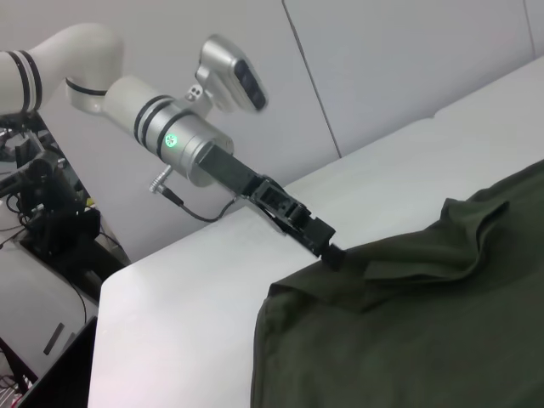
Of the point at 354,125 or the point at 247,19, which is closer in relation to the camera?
the point at 247,19

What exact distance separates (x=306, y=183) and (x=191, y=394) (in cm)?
41.7

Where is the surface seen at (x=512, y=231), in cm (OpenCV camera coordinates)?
(22.4, 2.5, 49.5)

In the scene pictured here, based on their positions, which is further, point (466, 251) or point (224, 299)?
point (224, 299)

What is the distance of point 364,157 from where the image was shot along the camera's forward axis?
2.681 ft

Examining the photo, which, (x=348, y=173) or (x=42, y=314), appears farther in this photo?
(x=42, y=314)

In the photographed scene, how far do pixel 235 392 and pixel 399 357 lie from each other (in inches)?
6.00

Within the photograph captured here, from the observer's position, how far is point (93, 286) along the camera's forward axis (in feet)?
5.588

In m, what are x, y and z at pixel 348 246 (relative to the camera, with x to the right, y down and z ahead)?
(0.083, 0.048, 0.605)

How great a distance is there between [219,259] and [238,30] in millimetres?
329

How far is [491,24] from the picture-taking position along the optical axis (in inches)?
33.53

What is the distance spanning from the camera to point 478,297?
43.8 centimetres

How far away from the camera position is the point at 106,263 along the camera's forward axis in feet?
5.691

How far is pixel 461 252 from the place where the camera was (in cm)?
48.8

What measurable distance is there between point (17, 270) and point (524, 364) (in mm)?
1507

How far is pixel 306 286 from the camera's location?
20.74 inches

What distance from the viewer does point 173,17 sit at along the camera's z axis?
2.336 feet

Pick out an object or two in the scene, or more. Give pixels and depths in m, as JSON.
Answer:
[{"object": "shirt", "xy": [408, 341], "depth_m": 0.427}]
